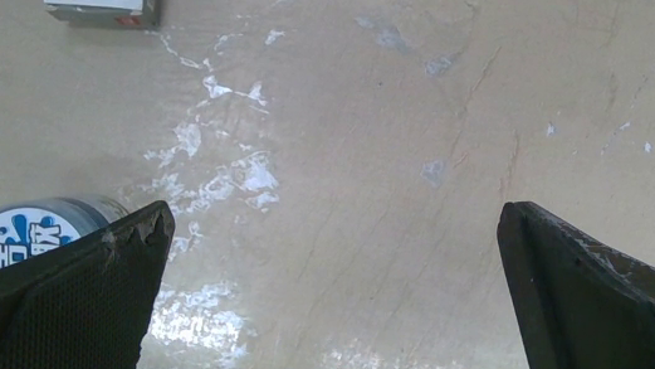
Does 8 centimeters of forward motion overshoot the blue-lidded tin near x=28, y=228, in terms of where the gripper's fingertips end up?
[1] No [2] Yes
2
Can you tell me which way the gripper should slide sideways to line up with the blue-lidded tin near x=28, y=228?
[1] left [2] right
1
